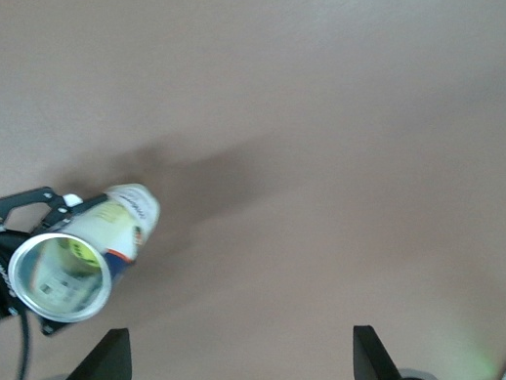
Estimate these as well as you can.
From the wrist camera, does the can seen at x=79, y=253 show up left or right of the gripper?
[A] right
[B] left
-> [B] left
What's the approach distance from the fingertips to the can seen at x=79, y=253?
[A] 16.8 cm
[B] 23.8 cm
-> [A] 16.8 cm
